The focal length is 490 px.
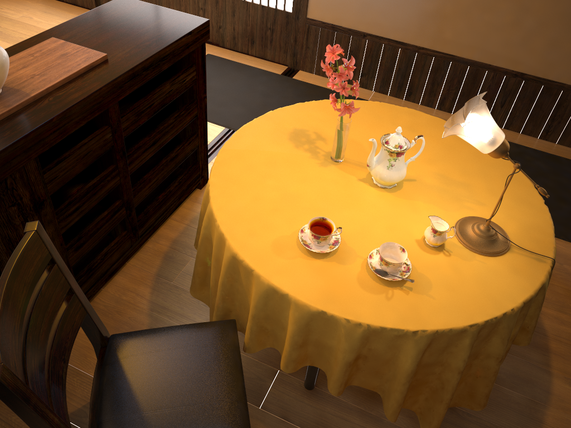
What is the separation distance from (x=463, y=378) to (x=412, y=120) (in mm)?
1152

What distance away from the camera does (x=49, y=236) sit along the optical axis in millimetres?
1791

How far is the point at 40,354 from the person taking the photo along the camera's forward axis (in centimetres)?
121

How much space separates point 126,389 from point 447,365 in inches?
38.9

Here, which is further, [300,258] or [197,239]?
[197,239]

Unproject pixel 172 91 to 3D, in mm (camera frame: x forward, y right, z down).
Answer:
(2231, -512, -488)

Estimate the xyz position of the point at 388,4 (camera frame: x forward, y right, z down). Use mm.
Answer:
(3484, 729, -1375)

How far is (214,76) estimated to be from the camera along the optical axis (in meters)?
3.87

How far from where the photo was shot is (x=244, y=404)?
1.47m

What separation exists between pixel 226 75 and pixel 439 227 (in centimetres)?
266

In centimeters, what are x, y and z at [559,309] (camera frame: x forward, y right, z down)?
(243, 134, 54)

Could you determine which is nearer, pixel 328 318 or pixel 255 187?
pixel 328 318

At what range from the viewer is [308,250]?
5.35 ft

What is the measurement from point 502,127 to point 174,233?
8.32 ft

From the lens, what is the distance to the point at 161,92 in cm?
216

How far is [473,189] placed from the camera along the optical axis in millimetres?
1950

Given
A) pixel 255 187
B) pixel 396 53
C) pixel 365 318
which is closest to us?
pixel 365 318

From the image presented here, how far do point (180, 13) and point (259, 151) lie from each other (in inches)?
32.8

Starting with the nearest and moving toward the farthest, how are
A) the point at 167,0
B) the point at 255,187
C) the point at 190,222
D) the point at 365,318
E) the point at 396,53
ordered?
the point at 365,318 < the point at 255,187 < the point at 190,222 < the point at 396,53 < the point at 167,0

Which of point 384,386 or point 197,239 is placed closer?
point 384,386

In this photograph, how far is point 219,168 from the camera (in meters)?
1.92

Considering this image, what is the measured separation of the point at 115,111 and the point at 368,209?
1.03 metres

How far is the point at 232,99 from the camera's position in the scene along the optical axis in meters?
3.63
